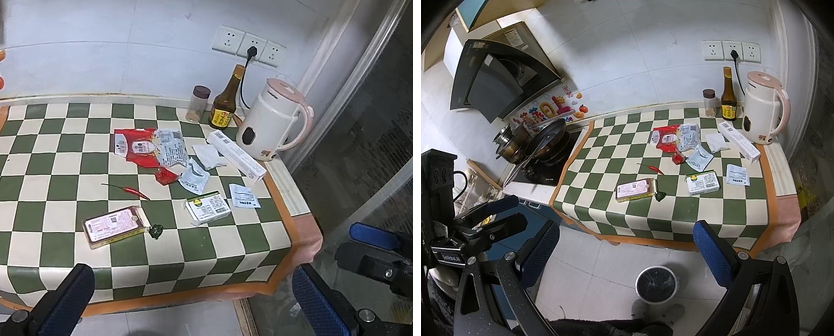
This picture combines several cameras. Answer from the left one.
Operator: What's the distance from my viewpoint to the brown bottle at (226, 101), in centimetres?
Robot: 56.4 cm from the camera.
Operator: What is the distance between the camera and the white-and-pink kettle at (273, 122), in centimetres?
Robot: The white-and-pink kettle at (273, 122) sits about 45.9 cm away.
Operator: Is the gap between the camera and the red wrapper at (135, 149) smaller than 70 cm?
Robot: Yes.
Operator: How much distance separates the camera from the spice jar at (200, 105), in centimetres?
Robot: That's 57.4 cm.
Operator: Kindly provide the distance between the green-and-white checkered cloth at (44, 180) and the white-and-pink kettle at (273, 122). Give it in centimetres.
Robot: I get 45.4 cm.
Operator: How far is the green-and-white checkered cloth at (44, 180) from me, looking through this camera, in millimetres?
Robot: About 365 mm from the camera.
